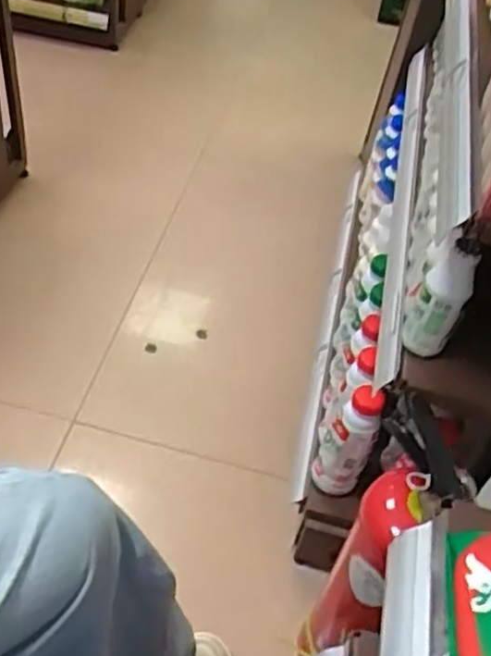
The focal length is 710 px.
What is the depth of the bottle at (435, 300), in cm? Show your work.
Endpoints: (466, 236), (411, 353)
Actual size ≈ 14.3 cm
Size in the image = √((466 - 411)² + (353 - 236)²) = 129 px
Depth = focal length · actual size / size in the image = 710 · 14.3 / 129 = 78.7 cm
